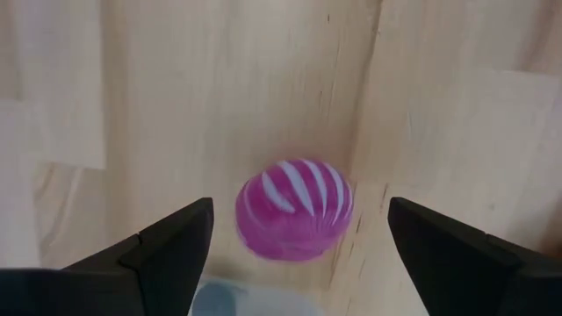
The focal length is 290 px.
**Question:** Tell me the end-effector-frame translation to the purple ball. (Unit: inches) Just the number. Use signs: + is left and up and forward.
**Answer:** [0.1, 0.1, 0.2]

